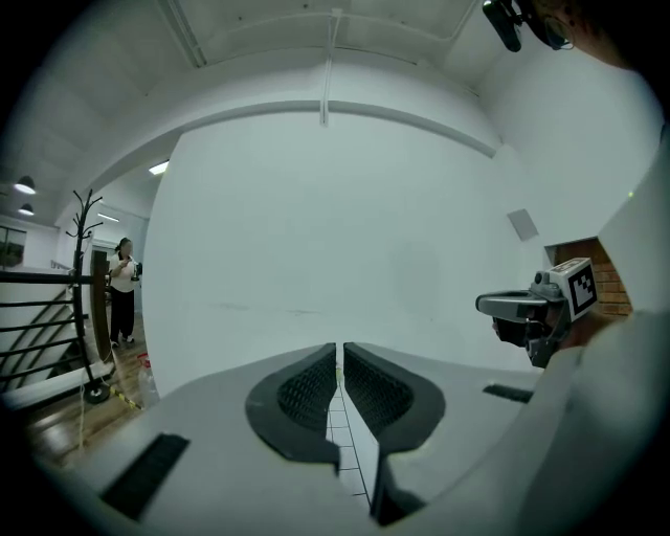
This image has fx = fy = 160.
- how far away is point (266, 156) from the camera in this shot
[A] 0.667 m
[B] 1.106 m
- [A]
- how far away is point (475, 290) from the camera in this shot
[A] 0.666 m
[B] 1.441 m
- [A]
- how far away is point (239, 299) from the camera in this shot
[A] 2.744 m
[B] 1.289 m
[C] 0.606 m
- [C]
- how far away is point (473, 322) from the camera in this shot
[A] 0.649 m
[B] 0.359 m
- [A]
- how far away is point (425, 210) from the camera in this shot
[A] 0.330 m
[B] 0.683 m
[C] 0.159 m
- [B]
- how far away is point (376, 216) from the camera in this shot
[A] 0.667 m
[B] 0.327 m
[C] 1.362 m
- [A]
